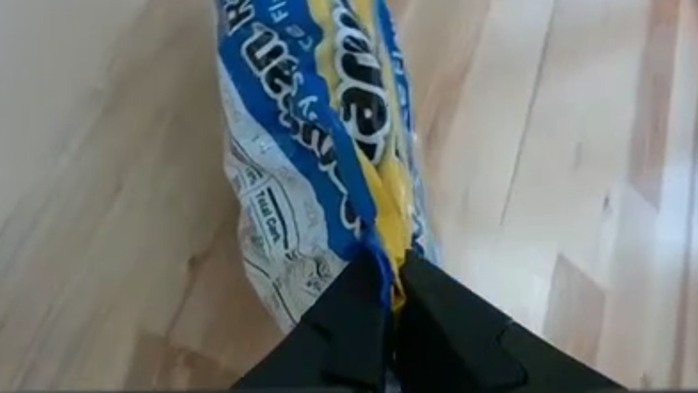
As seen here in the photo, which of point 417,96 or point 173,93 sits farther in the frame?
point 417,96

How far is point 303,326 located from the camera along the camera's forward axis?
73 mm

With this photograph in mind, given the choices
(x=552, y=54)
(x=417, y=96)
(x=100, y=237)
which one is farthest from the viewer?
(x=552, y=54)

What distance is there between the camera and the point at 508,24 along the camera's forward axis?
31.3 centimetres

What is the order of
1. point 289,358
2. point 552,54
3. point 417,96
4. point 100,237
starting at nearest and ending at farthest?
point 289,358, point 100,237, point 417,96, point 552,54

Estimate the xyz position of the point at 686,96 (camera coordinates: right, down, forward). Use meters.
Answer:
(0.256, -0.076, 0.438)

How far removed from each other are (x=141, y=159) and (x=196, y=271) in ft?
0.130

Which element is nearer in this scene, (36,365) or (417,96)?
(36,365)

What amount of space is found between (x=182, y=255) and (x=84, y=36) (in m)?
0.075

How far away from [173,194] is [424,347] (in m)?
0.125

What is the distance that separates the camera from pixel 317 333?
0.071 m

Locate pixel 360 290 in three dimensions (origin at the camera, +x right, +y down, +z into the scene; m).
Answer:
(0.002, 0.014, 0.086)

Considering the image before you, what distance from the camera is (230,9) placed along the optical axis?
0.488 ft

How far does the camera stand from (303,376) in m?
0.061

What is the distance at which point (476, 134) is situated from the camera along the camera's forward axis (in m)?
0.281

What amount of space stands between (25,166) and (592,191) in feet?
0.951

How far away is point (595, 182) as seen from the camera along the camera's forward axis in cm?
33.9

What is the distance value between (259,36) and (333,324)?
0.091 meters

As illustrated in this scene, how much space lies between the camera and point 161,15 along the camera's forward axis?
19.2 cm

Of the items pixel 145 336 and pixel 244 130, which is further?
pixel 145 336

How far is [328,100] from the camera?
133 millimetres

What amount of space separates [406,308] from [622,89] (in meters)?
0.347

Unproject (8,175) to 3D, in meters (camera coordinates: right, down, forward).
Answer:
(-0.094, -0.006, 0.156)
